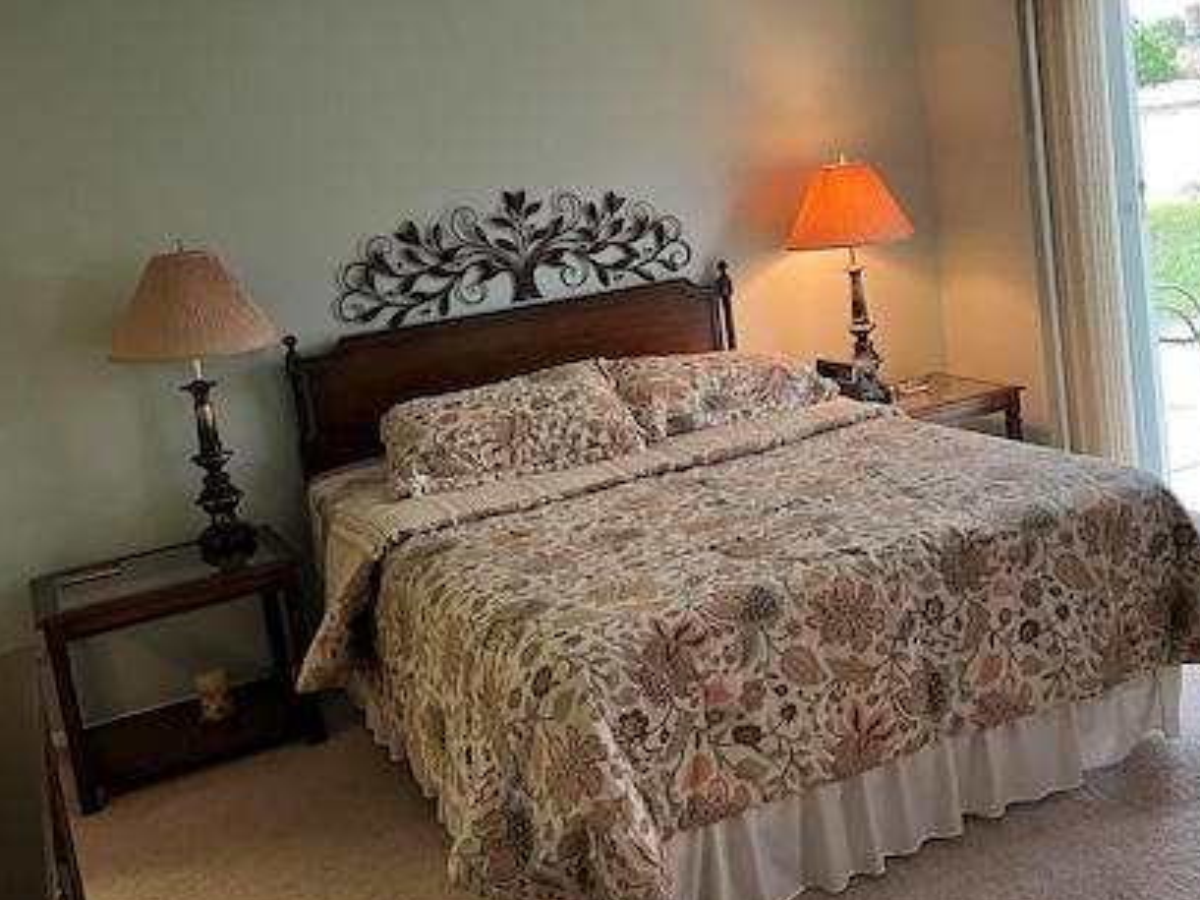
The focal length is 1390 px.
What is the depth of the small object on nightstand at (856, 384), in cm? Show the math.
Edge pixels: (815, 361), (891, 403)
True size ≈ 28.9 cm
Size in pixels = √((891 - 815)² + (403 - 361)²) = 87 px
Distance from the camera = focal length · true size / size in pixels = 1390 · 28.9 / 87 = 461.7 cm
